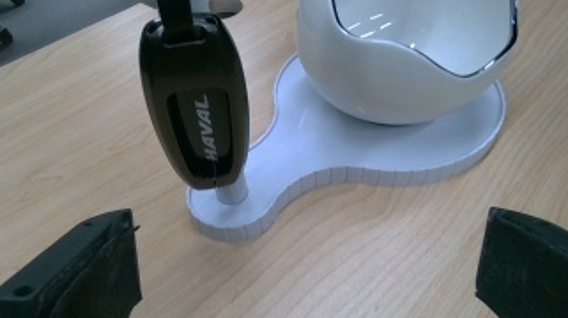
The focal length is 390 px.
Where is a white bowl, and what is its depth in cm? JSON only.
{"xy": [404, 50], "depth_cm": 19.3}
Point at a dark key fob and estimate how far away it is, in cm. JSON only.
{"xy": [191, 66], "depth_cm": 14.1}
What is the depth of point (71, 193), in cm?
26.9
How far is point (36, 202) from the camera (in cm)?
26.6
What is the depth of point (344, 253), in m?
0.224
